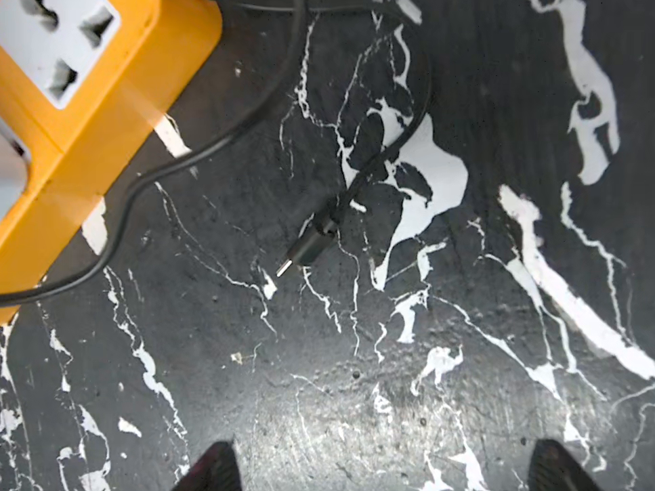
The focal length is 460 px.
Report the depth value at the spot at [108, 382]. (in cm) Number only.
20.1
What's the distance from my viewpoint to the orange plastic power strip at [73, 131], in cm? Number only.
14.8
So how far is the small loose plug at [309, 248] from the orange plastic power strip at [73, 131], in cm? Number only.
7.9
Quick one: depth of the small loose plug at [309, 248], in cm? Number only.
16.0
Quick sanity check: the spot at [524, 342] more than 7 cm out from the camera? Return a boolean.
True
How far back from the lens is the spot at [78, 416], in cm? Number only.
21.0
